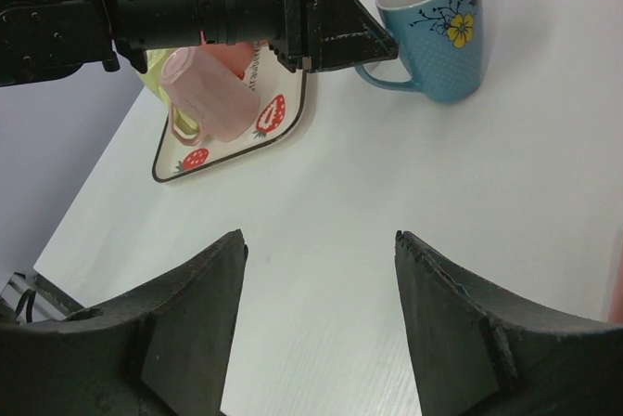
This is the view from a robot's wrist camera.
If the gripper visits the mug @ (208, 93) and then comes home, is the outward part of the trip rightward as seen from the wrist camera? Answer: no
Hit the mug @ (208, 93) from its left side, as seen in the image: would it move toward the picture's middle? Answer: yes
